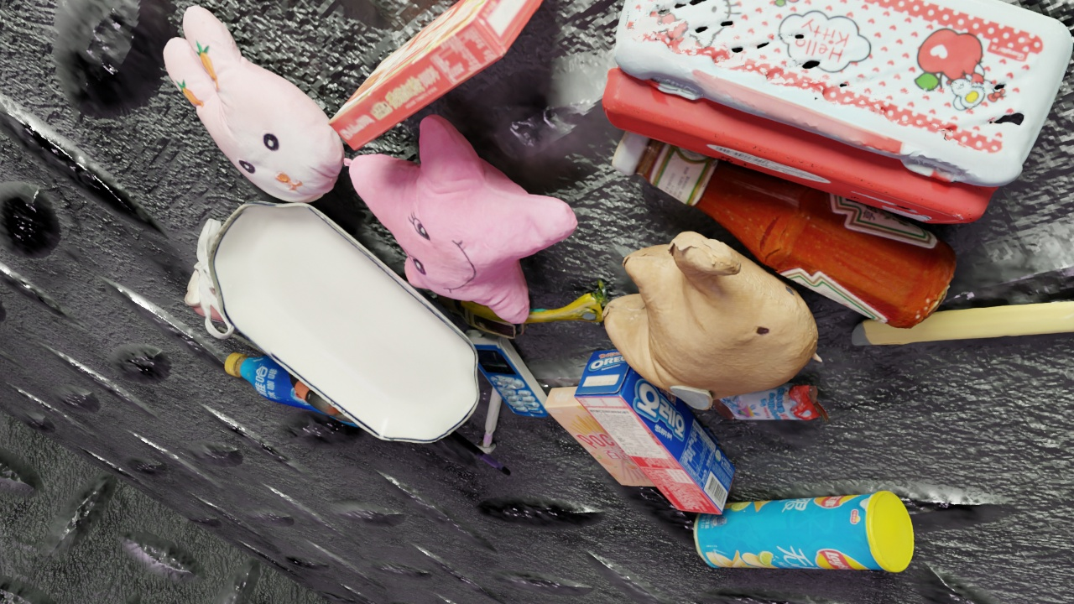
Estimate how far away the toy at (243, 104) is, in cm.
59.1
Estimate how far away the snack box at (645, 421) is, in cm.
73.5
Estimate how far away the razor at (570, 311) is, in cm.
65.0
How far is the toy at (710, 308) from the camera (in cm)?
51.7
